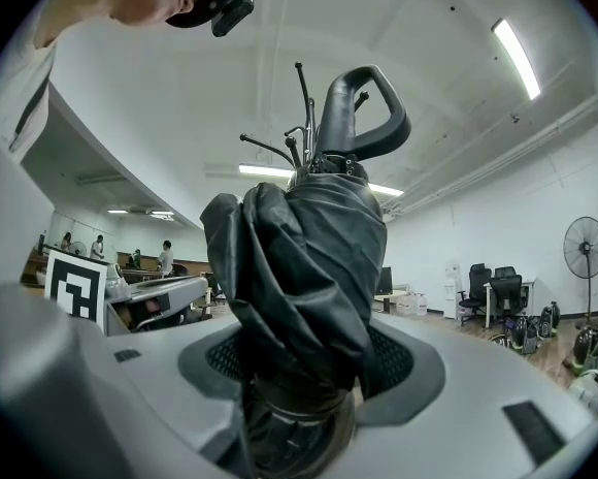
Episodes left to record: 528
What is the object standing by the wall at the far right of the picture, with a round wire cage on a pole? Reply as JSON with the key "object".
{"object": "fan"}
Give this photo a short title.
Umbrella in an office workspace
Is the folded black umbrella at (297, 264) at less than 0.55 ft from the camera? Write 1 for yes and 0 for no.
1
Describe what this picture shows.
A wide-angle view of a closed black umbrella with a looped handle held upright in front of the camera, in a white-walled room with office chairs, a fan and a few people in the background.
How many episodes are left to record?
528 episodes
